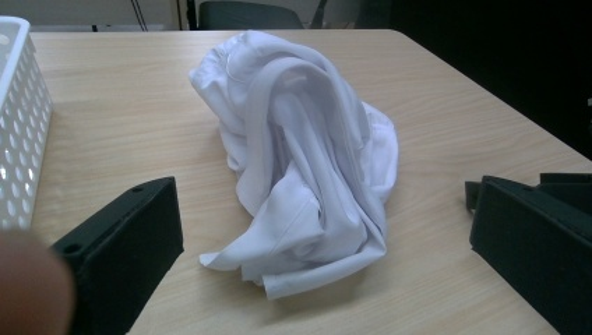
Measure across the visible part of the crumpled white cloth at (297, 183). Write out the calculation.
Real size: about 14.6 cm
Edge pixels: (290, 42), (303, 291)
Apparent size = sqrt((303 - 290)^2 + (291 - 42)^2) = 249 px
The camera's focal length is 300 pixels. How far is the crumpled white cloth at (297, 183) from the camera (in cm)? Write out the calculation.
Depth = focal length * real size / apparent size = 300 * 14.6 / 249 = 17.6 cm
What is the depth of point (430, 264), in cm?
22.2
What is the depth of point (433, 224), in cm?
25.0
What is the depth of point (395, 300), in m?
0.197
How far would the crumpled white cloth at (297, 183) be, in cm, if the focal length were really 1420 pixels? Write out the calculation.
Depth = focal length * real size / apparent size = 1420 * 14.6 / 249 = 83.3 cm
